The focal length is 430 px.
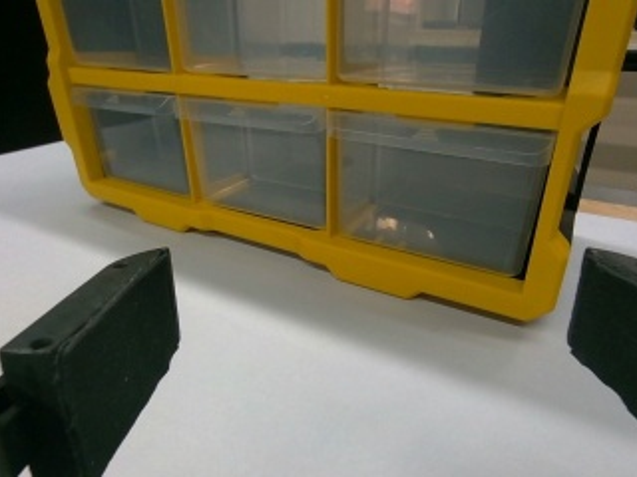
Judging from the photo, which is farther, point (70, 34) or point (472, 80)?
point (70, 34)

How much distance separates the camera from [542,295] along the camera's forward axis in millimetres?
216

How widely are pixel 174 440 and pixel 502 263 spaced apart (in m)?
0.18

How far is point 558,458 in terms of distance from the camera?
163mm

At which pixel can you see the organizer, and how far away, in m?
(331, 140), 0.252 m

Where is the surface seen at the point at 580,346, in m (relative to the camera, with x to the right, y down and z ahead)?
(0.056, 0.023, 0.090)

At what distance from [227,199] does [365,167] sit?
0.394 feet

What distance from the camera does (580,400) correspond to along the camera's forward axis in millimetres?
187

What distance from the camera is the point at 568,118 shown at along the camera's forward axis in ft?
0.59

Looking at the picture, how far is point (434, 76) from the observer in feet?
0.70

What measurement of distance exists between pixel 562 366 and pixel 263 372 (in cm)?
14.5

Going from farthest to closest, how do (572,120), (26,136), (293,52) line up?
1. (26,136)
2. (293,52)
3. (572,120)

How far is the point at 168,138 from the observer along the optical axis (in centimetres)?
33.2

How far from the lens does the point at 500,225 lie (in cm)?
22.6

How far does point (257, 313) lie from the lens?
252 mm

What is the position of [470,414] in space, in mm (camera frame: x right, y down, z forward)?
(65, 76, 183)

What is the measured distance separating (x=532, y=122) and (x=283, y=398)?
0.17 metres

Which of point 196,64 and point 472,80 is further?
point 196,64
